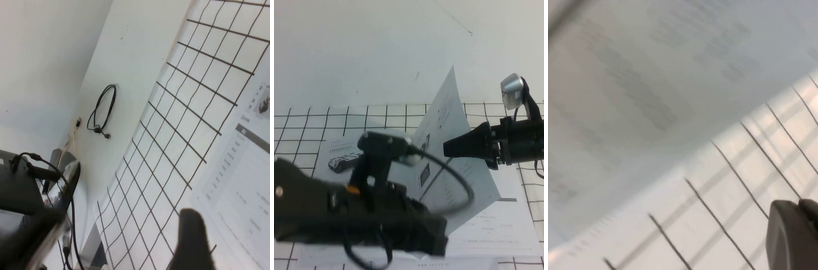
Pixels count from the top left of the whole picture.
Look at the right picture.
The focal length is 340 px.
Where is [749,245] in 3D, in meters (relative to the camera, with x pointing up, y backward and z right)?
(-0.111, -0.346, 0.067)

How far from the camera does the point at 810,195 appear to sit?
1.339ft

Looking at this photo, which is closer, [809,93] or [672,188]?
[672,188]

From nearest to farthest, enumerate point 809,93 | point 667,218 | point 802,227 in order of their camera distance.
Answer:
point 802,227 → point 667,218 → point 809,93

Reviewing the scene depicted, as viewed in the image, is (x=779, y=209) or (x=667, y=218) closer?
(x=779, y=209)

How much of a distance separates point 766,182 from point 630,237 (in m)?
0.167

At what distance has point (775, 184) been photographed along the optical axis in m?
0.388

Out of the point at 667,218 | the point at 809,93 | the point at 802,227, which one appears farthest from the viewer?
the point at 809,93

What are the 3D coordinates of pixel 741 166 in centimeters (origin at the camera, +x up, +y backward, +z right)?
(-3.5, -37.4, 6.4)

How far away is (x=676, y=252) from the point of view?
0.310m

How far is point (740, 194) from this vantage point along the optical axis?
0.362 meters

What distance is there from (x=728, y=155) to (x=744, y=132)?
0.039m

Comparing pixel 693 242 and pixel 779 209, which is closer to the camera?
pixel 779 209

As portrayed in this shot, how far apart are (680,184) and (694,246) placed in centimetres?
5.9

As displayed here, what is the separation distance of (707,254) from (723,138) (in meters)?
0.122

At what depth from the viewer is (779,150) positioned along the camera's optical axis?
1.334ft

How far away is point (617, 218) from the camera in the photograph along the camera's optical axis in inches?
11.50

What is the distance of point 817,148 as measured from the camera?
43.9cm

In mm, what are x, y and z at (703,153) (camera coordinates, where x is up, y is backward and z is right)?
(-20, -355, 21)

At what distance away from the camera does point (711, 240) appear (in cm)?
33.0

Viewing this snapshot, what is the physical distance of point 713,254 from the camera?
1.070 ft

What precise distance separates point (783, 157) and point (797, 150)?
2.9cm

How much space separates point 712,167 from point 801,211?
0.833 feet
